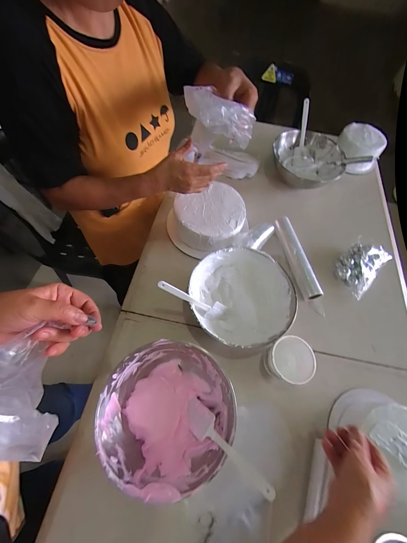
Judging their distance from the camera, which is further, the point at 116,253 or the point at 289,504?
the point at 116,253

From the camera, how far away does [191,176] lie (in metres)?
0.465

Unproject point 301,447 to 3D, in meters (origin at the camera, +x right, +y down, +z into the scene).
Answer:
(0.197, 0.356, 0.485)

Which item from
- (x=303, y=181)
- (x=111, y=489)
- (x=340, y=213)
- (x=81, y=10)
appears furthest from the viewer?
(x=340, y=213)

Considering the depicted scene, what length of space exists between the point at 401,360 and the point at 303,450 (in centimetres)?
32.3

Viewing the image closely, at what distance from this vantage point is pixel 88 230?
724mm

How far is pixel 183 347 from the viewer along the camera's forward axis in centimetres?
49.0

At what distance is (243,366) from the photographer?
55.6cm

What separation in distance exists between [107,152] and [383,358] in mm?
804

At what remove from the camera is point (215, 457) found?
0.425 metres

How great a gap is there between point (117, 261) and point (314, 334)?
63.6cm

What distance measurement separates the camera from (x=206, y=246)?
2.226ft

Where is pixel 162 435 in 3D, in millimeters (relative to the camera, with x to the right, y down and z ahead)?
(-79, 312, 456)

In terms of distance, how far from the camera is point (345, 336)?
1.980 ft

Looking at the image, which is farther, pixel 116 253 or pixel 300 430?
pixel 116 253

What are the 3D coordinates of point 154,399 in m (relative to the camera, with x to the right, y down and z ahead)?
(-0.101, 0.260, 0.488)

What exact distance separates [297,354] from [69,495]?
1.743ft

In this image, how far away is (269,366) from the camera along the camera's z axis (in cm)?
51.5

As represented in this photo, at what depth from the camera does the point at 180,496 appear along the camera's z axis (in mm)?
379

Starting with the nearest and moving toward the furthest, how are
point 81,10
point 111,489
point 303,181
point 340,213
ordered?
point 81,10
point 111,489
point 303,181
point 340,213

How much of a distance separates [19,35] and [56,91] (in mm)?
84

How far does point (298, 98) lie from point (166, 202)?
0.936 m

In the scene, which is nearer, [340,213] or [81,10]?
[81,10]
